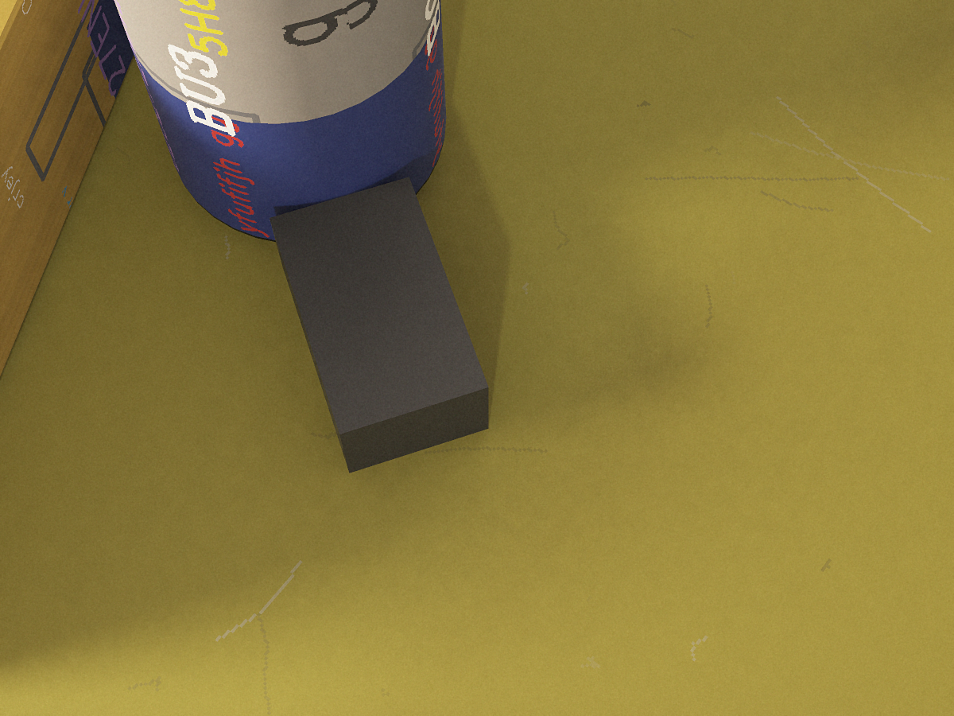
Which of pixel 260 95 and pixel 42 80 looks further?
pixel 42 80

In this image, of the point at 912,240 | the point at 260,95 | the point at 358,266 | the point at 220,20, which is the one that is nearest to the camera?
the point at 220,20

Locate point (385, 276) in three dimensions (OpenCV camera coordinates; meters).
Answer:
(-0.019, -0.017, 0.304)

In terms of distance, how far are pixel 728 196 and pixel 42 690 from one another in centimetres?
18.7

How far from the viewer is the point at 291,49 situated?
0.264 metres

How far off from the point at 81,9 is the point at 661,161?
137 mm

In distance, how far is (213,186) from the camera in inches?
12.41

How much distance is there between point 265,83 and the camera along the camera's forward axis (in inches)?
10.71

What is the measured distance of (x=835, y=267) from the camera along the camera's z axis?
0.329m

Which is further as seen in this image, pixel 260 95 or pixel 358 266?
pixel 358 266

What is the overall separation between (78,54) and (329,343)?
91 millimetres

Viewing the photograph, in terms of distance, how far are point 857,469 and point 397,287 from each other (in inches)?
4.19

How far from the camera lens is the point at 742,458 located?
309 mm

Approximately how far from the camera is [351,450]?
298 mm

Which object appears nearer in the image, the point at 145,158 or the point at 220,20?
the point at 220,20

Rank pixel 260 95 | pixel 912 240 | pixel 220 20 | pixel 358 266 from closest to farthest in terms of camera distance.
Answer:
pixel 220 20
pixel 260 95
pixel 358 266
pixel 912 240

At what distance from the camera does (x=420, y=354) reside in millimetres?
296

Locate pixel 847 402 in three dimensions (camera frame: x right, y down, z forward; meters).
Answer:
(0.082, 0.010, 0.315)

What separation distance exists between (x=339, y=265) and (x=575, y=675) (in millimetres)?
98

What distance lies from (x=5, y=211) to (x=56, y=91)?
3.1 cm

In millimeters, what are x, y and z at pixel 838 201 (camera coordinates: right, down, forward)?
(85, -37, 337)

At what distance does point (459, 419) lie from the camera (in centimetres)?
30.3

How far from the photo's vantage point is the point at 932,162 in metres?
0.341
